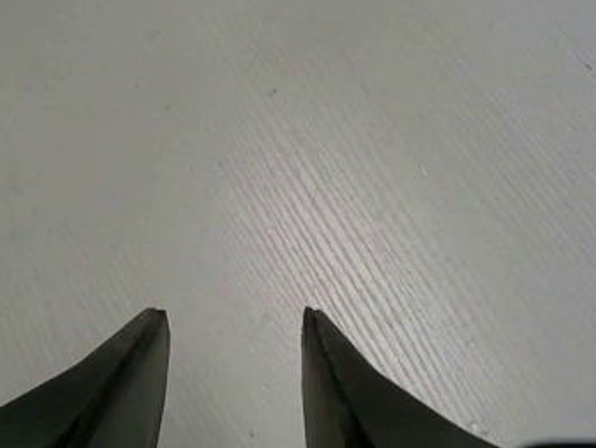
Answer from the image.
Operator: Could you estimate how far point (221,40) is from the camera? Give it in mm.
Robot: Looks like 345 mm.
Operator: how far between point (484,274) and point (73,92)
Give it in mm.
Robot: Close to 219 mm.
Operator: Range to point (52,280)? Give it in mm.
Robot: 308 mm from the camera.
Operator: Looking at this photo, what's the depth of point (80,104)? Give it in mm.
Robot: It's about 333 mm away.
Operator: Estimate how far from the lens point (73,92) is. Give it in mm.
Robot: 335 mm from the camera.
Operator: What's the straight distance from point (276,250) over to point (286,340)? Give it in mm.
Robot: About 42 mm.
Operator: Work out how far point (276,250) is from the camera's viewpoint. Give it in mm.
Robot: About 316 mm.
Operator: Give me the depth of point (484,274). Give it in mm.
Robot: Maybe 317 mm.
